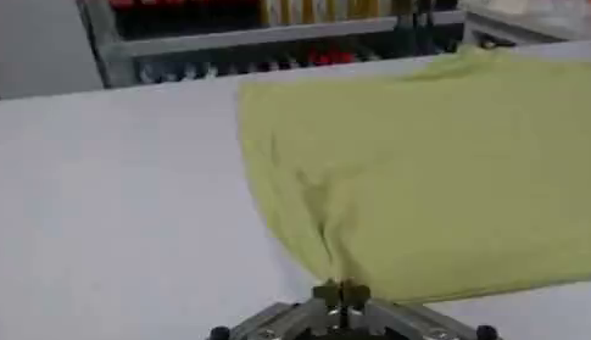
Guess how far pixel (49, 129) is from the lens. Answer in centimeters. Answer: Maybe 43.8 centimeters.
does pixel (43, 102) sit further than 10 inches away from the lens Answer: Yes
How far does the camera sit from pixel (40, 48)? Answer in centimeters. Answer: 174.7 centimeters, roughly.
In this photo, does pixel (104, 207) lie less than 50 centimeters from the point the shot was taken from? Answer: Yes
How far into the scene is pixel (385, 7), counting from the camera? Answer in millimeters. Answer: That's 1335 millimeters.
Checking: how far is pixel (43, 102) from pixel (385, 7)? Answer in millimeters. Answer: Roughly 1116 millimeters in a straight line.
